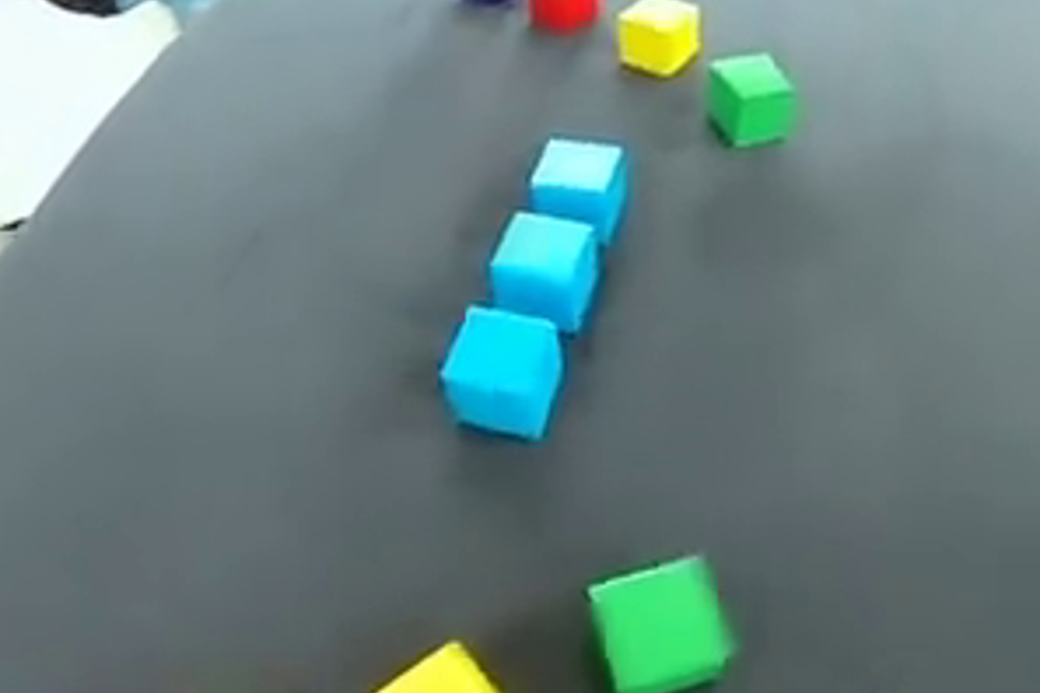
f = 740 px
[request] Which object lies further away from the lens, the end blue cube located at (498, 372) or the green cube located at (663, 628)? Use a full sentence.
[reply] When the end blue cube located at (498, 372) and the green cube located at (663, 628) are compared by camera distance, the farther is the end blue cube.
